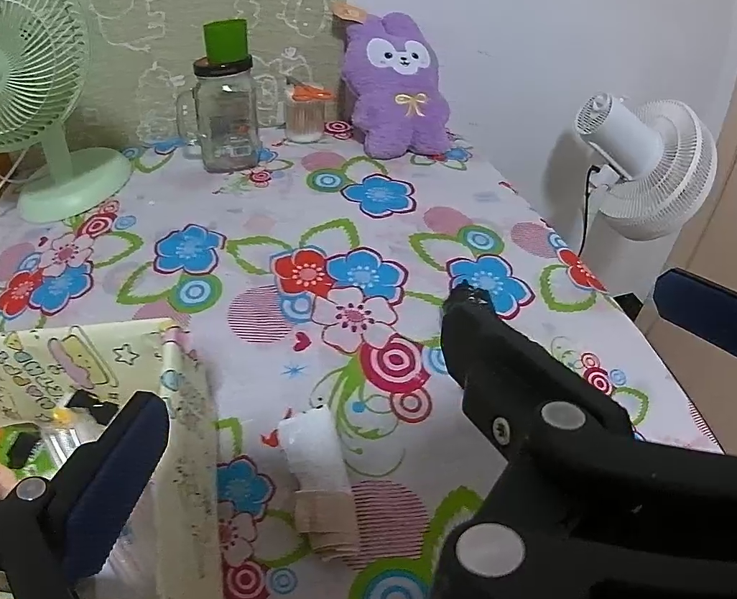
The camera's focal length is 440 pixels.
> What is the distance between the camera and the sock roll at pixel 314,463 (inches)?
Roughly 9.6 inches.
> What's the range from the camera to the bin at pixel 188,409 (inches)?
Roughly 7.7 inches.
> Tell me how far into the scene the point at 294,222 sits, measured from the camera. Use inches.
Roughly 17.3 inches.
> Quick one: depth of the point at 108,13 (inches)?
Roughly 16.7 inches.
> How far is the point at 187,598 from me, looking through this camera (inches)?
Roughly 4.9 inches.
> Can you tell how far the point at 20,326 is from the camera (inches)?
Roughly 12.2 inches.
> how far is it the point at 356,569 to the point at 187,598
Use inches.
Roughly 4.5 inches.
